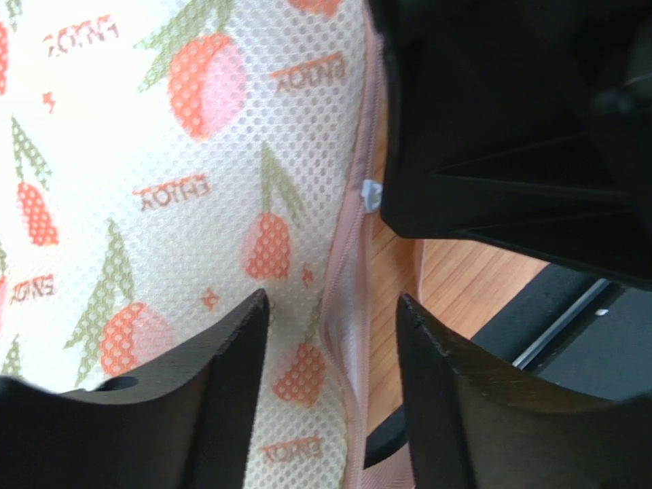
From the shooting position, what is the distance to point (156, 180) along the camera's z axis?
143 millimetres

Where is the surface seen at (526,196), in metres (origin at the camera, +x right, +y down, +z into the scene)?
(0.044, -0.010, 0.095)

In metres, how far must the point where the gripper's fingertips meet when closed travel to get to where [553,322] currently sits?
0.097

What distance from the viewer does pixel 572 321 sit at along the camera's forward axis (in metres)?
0.177

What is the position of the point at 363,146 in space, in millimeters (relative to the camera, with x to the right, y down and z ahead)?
(12, -31, 139)

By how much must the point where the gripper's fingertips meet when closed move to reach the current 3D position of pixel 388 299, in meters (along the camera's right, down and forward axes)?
(0.024, 0.002, 0.033)

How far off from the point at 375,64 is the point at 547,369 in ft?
0.446

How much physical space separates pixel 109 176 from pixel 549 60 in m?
0.134

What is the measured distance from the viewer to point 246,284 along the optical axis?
0.147 meters

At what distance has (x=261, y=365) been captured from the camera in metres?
0.132

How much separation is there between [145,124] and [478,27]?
11.0cm

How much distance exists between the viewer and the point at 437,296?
0.181m

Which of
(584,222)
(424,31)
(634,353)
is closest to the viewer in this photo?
(424,31)

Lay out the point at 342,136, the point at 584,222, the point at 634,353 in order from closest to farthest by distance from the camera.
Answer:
the point at 584,222
the point at 342,136
the point at 634,353

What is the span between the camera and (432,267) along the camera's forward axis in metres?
0.181

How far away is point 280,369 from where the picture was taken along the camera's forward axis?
0.148 meters

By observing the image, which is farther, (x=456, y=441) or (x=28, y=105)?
(x=28, y=105)

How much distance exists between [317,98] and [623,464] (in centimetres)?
12.1

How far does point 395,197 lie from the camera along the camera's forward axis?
0.386ft

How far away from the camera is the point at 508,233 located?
0.104 metres

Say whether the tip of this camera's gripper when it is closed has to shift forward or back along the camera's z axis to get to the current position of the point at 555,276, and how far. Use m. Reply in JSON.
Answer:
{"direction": "forward", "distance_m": 0.028}

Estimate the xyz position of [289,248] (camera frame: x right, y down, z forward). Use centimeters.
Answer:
(-1.2, 0.1, 14.3)

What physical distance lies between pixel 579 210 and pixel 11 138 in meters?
0.169

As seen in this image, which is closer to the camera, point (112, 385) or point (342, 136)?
point (112, 385)

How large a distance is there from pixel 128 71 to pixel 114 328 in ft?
0.271

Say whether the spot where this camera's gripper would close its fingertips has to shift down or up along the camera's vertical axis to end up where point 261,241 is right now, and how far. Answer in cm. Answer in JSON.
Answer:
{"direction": "up", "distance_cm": 2.1}

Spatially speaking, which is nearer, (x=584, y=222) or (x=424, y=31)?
(x=424, y=31)
